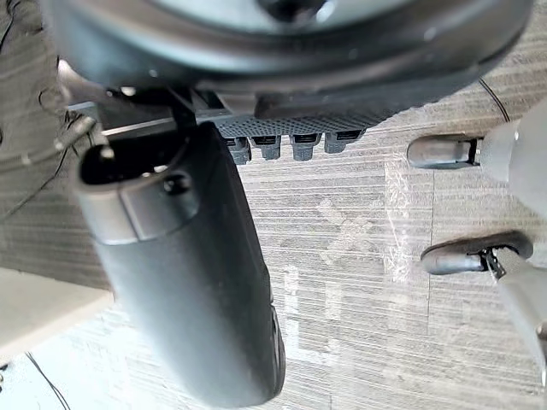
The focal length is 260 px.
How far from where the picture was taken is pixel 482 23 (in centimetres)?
4.2

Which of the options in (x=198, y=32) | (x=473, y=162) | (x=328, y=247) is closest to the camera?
(x=198, y=32)

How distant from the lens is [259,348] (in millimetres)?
81

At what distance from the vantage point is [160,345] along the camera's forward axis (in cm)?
6.2

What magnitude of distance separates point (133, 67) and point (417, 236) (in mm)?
652

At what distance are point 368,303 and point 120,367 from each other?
1150 millimetres

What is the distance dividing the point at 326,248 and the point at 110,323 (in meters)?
1.018

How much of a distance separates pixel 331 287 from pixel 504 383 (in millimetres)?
443

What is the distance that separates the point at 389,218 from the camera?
60.7cm

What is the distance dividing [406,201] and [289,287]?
384 mm

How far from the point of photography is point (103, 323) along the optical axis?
1.124 m

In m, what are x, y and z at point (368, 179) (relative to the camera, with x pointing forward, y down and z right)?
(0.606, -0.068, 0.210)

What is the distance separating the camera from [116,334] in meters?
1.109

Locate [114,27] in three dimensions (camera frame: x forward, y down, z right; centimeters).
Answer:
(4.0, -2.8, -2.5)

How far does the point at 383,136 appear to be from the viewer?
577mm

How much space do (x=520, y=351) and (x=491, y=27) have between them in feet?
2.639

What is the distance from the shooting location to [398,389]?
2.244 ft

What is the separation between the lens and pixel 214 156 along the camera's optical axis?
0.191ft

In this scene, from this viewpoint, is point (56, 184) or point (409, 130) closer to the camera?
point (409, 130)

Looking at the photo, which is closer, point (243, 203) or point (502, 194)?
point (243, 203)

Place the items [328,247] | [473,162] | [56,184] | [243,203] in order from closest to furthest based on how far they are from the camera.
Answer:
[243,203]
[473,162]
[328,247]
[56,184]

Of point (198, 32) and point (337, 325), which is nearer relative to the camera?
point (198, 32)

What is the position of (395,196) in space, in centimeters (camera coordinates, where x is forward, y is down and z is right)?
(59.4, -2.7, 26.6)
